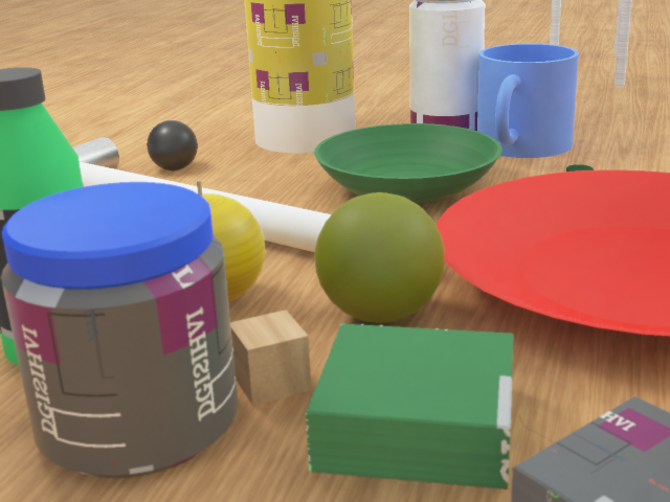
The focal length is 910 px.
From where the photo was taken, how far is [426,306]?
486 millimetres

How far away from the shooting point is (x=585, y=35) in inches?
46.64

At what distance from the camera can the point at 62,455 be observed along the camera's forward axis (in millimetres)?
355

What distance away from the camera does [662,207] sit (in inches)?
22.66

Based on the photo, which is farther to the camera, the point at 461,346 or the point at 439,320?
the point at 439,320

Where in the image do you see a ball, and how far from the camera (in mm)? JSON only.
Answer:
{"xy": [379, 257], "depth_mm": 432}

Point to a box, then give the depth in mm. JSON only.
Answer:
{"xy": [414, 406], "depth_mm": 347}

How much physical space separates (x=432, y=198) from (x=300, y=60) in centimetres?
18.5

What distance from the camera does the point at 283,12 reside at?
0.708m

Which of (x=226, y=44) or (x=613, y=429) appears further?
(x=226, y=44)

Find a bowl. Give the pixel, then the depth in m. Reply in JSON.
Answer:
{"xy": [408, 159], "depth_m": 0.696}

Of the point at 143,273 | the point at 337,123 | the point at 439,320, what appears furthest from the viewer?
the point at 337,123

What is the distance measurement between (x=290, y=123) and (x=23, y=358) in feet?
1.411

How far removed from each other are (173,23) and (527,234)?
994mm

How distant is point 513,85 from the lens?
677 millimetres

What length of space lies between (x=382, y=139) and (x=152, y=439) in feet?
1.319

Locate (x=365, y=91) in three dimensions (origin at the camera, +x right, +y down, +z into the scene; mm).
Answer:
(32, -166, 944)

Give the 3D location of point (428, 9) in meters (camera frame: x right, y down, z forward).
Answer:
(0.075, -0.192, 0.722)

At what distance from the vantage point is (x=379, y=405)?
34.8 cm

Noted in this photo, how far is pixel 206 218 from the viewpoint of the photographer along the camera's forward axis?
0.350 m
